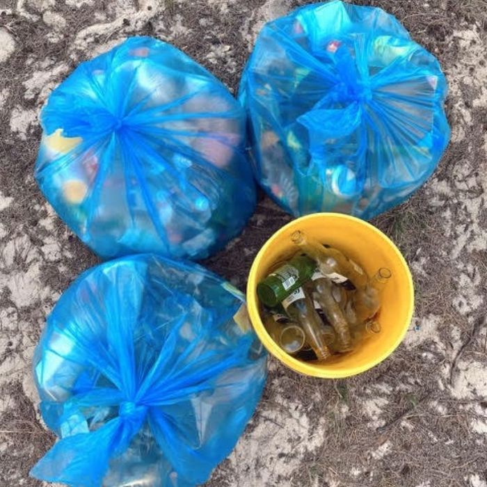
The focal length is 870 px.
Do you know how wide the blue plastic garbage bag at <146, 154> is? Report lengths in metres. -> 0.42 meters
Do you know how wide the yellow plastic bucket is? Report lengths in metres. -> 0.30 meters
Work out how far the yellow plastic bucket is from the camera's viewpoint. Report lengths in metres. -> 1.65 meters
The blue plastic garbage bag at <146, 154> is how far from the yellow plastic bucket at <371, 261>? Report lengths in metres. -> 0.47 meters
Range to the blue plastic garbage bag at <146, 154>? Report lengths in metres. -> 1.58 meters
